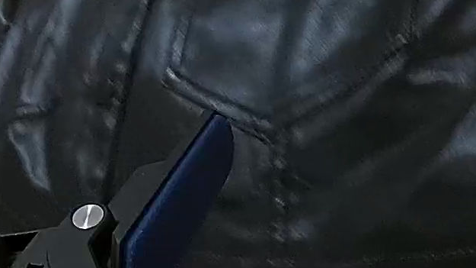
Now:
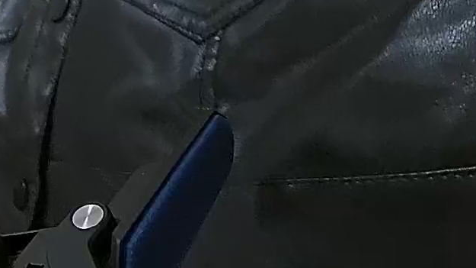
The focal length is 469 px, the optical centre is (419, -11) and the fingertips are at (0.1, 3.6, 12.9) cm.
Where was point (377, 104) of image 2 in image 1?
[435, 199]
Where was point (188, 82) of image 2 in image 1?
[256, 176]
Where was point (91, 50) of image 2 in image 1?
[145, 138]
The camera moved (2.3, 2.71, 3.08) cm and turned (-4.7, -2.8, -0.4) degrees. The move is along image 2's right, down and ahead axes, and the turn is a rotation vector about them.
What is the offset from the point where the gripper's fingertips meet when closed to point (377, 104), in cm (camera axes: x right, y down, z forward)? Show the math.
In image 1: (435, 199)
Lens distortion: large, but it mostly cancels out here
Corrected for the turn = (435, 199) rotated by (4.7, 2.8, 0.4) degrees = (456, 155)
Shift in x = 456 − 377 = 79 px
Pixels from centre = 456 − 419 = 37 px
Depth = (focal length × move right − pixels from centre × move ahead) ÷ shift = (469 × 2.3 − 37 × 3.08) ÷ 79 = (1078.7 − 113.96) ÷ 79 = 964.74 ÷ 79 = 12.2 cm
Right of the camera = (x − centre x) × depth ÷ focal length = (377 − 419) × 12.2 ÷ 469 = -1.1 cm
Down from the camera = (y − centre y) × depth ÷ focal length = (104 − (-11)) × 12.2 ÷ 469 = 3.0 cm
Offset = (right, down, depth) − fingertips = (-1.1, 3.0, 12.2) − (0.1, 3.6, 12.9) = (-1.2, -0.6, -0.7) cm
Between the fingers? yes
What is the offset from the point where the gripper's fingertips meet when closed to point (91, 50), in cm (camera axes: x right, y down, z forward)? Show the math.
In image 1: (145, 138)
Lens distortion: too large to triangulate
Estimated depth ≈ 16.6 cm
Right of the camera ≈ -14.3 cm
Down from the camera ≈ 2.7 cm
Offset = (right, down, depth) − fingertips = (-14.3, 2.7, 16.6) − (0.1, 3.6, 12.9) = (-14.4, -0.9, 3.7) cm
Between the fingers? no
